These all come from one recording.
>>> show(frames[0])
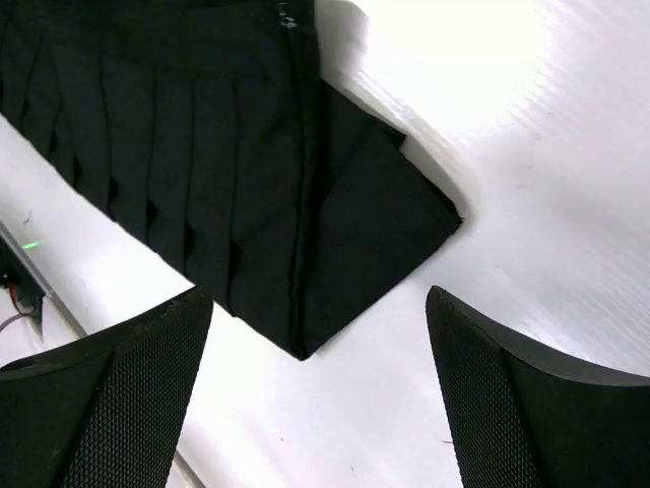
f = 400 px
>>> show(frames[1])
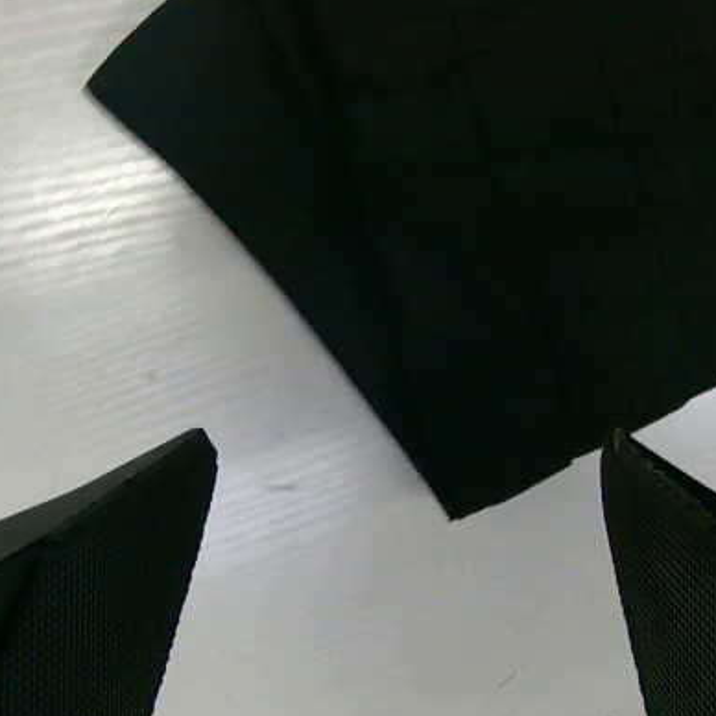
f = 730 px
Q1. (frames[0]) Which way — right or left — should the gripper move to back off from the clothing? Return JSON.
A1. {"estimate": "right"}

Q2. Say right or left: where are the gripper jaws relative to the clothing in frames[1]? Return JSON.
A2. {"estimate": "left"}

